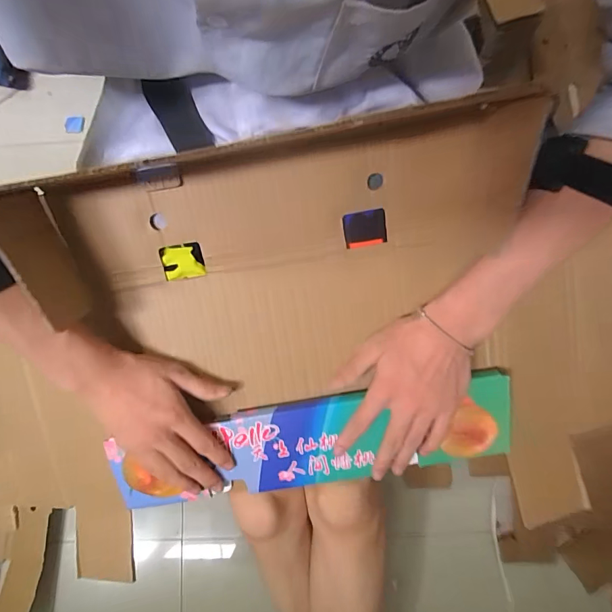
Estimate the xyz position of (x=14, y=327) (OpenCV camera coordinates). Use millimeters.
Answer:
(-228, 18, 291)

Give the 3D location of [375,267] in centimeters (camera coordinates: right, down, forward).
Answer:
(6.4, -3.3, 37.9)

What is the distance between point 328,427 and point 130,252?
0.817ft

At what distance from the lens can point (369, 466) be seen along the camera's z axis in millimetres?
377

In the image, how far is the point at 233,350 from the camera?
37.4 cm

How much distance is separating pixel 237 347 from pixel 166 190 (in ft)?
0.505

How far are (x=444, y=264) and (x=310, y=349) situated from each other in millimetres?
145

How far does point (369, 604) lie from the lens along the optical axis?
413 mm

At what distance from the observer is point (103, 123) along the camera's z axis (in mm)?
373

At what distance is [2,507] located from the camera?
24.30 inches

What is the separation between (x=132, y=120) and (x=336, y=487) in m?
0.397

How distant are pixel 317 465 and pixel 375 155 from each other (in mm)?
289

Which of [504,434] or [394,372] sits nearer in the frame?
[394,372]

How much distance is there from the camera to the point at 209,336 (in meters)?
0.374

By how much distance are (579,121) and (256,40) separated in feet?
0.709

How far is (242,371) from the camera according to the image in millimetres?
376

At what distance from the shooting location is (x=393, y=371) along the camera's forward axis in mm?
344

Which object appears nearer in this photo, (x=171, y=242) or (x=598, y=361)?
(x=171, y=242)

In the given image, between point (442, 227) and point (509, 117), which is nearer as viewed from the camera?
point (509, 117)

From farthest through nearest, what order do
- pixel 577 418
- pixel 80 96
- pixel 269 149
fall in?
pixel 80 96 → pixel 577 418 → pixel 269 149

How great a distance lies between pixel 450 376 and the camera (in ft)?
1.139

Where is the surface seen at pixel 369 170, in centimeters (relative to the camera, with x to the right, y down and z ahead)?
(5.3, -11.4, 35.5)

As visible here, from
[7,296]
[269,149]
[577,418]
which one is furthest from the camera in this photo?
[577,418]
